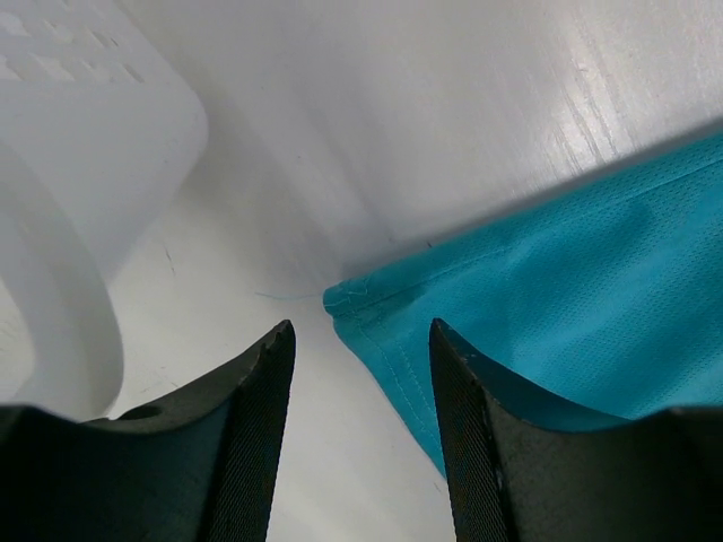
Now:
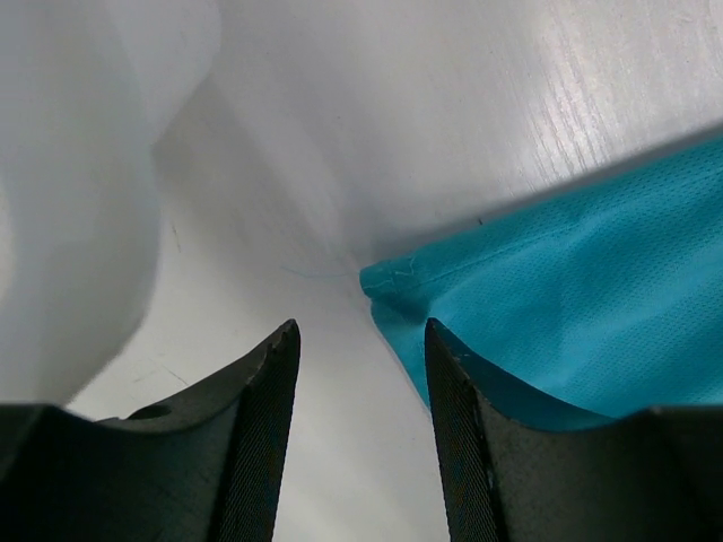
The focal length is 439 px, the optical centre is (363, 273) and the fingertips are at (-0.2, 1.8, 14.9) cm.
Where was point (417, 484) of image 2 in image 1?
[400, 491]
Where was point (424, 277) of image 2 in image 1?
[376, 296]
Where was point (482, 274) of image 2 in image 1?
[433, 292]
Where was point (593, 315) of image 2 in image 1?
[537, 329]
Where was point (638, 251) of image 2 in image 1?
[570, 270]
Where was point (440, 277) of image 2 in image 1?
[390, 296]
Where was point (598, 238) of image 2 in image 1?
[534, 259]
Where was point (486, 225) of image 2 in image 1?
[433, 248]
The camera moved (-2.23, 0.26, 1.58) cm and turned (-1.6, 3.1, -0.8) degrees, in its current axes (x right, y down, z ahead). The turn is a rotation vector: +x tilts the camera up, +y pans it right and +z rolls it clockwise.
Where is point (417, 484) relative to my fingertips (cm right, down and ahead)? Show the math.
In image 1: (400, 491)
Lens distortion: small
Without the rotation = (400, 491) rotated by (1.6, -3.1, 0.8) degrees = (373, 476)
Disparity in x = 373 - 417 = -44 px
Pixels from centre = 373 - 363 = 10 px
Depth = (focal length * move right - pixels from centre * move ahead) / disparity = (439 * (-2.23) - 10 * 1.58) / (-44) = (-978.97 - 15.8) / (-44) = -994.77 / (-44) = 22.6 cm
Right of the camera = (x - centre x) * depth / focal length = (417 - 363) * 22.6 / 439 = 2.8 cm
Down from the camera = (y - centre y) * depth / focal length = (484 - 273) * 22.6 / 439 = 10.9 cm
Offset = (right, down, depth) - fingertips = (2.8, 10.9, 22.6) - (-0.2, 1.8, 14.9) = (3.0, 9.1, 7.7) cm
Would the fingertips close on that exact spot? no
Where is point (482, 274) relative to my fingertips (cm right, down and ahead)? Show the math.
In image 1: (433, 292)
Lens distortion: small
Without the rotation = (433, 292) rotated by (1.6, -3.1, 0.8) degrees = (409, 280)
Disparity in x = 409 - 482 = -73 px
Pixels from centre = 409 - 363 = 46 px
Depth = (focal length * move right - pixels from centre * move ahead) / disparity = (439 * (-2.23) - 46 * 1.58) / (-73) = (-978.97 - 72.68) / (-73) = -1051.65 / (-73) = 14.4 cm
Right of the camera = (x - centre x) * depth / focal length = (482 - 363) * 14.4 / 439 = 3.9 cm
Down from the camera = (y - centre y) * depth / focal length = (274 - 273) * 14.4 / 439 = 0.0 cm
Offset = (right, down, depth) - fingertips = (3.9, 0.0, 14.4) - (-0.2, 1.8, 14.9) = (4.1, -1.8, -0.5) cm
Would the fingertips close on that exact spot? maybe
